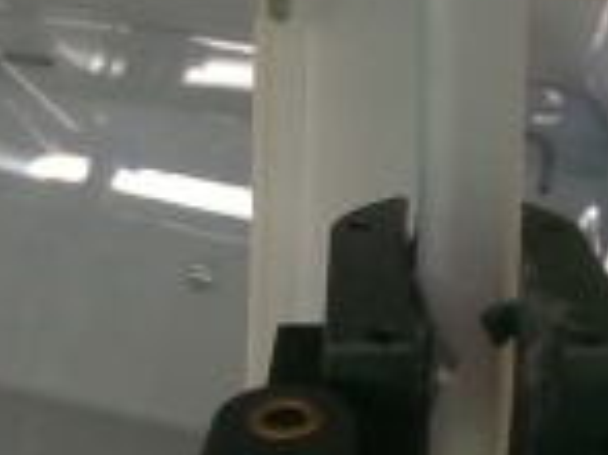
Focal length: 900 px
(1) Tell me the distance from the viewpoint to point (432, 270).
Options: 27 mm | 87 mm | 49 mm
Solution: 87 mm
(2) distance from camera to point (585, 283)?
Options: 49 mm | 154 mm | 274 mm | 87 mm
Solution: 87 mm
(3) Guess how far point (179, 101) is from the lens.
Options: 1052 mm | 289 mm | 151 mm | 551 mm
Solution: 289 mm
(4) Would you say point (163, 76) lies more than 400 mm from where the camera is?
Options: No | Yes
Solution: No
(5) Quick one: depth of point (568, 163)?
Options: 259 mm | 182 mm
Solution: 259 mm
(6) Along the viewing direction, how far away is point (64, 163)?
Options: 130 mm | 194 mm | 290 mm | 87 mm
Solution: 290 mm
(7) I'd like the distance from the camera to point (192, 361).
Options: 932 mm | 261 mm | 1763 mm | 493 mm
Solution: 261 mm
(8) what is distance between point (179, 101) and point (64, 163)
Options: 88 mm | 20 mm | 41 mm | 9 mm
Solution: 41 mm
